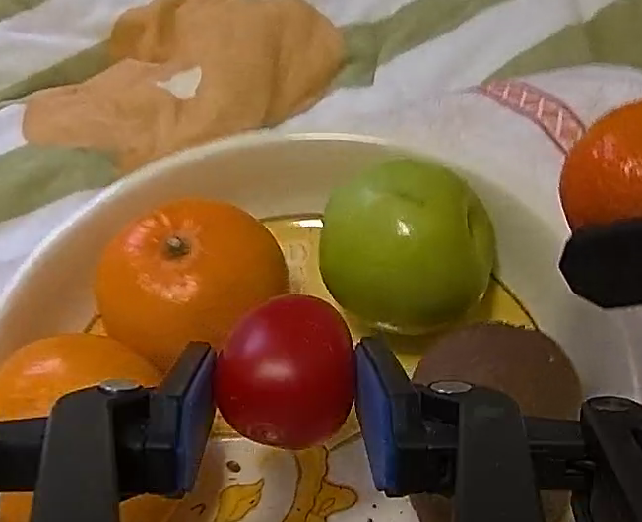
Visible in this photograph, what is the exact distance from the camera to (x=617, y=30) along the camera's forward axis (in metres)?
0.552

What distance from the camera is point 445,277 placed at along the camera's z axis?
20.8 centimetres

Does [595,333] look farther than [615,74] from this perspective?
No

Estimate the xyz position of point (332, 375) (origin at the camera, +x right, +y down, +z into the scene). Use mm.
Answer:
(2, 24, 152)

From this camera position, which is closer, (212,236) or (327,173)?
(212,236)

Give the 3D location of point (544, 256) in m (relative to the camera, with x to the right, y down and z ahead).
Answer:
(0.070, -0.001, 0.226)

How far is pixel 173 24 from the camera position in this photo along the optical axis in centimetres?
65.9

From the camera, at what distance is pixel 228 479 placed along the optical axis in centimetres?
21.2

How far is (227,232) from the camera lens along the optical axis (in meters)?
0.214

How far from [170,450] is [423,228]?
0.116 meters

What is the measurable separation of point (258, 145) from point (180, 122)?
0.342m

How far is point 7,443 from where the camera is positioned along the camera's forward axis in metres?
0.101

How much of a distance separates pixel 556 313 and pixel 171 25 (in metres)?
0.539

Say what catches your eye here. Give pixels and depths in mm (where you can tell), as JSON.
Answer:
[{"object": "green apple", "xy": [405, 243], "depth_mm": 207}, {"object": "fuzzy kiwi", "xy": [508, 377]}, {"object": "smooth red tomato", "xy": [287, 372], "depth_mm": 149}]

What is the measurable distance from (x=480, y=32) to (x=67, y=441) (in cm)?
56.6

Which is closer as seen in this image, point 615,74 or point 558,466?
point 558,466

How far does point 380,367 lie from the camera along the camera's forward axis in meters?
0.137

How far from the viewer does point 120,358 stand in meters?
0.187
